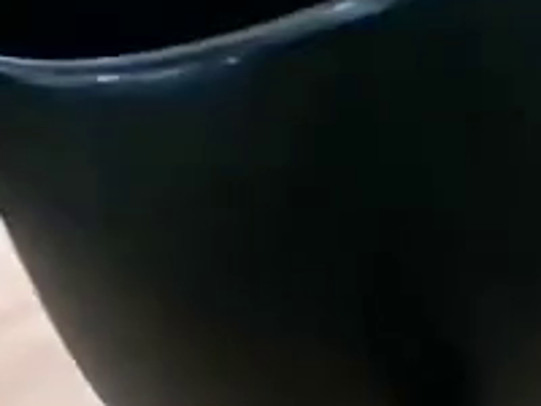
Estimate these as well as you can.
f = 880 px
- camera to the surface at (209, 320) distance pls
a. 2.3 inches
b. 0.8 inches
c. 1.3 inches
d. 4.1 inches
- d
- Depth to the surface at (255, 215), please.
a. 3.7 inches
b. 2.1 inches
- a
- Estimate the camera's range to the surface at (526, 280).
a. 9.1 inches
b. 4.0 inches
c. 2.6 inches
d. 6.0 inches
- b
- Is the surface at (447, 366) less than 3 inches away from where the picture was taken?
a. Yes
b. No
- b
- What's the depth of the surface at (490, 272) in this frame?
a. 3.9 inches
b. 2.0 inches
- a
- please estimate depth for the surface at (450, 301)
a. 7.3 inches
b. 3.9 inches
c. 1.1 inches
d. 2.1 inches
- b
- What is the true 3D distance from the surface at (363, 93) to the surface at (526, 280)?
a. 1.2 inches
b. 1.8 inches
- a
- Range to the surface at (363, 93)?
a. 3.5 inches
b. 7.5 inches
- a
